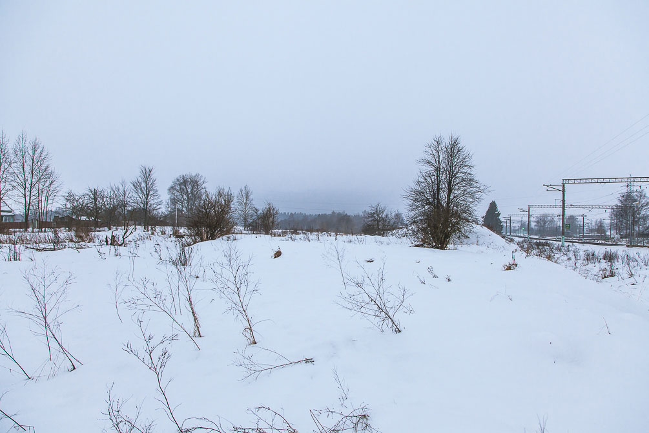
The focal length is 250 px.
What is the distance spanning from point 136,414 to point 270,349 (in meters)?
1.41

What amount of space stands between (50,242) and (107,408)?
1398 centimetres

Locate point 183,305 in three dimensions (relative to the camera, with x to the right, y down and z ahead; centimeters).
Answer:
(-296, 186, 523)

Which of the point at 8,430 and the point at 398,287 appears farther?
the point at 398,287

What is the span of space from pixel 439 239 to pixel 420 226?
215 centimetres

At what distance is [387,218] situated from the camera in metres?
35.9

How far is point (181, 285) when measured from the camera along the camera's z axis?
6293mm

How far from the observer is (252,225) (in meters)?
35.4

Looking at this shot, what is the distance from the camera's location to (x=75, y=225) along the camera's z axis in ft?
53.0

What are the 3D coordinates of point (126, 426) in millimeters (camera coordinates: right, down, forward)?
(-1779, 1886, 2240)

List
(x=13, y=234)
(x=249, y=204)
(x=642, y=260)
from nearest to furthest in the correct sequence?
(x=642, y=260)
(x=13, y=234)
(x=249, y=204)

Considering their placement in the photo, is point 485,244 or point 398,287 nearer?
point 398,287

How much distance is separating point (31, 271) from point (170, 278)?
337cm

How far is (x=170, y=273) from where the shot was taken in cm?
720

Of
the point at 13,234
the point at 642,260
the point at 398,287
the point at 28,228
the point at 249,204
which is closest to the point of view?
the point at 398,287

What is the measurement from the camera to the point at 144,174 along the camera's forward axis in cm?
3978

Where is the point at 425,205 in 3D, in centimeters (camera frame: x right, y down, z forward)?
(714, -80, 1769)

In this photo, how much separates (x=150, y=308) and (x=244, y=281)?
1.90 meters

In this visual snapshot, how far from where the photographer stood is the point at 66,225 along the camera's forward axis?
2073 cm

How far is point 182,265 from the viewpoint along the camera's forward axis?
761cm

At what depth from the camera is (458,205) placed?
1648cm

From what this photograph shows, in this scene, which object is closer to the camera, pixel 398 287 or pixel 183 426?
pixel 183 426

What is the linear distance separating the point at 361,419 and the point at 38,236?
62.9 ft
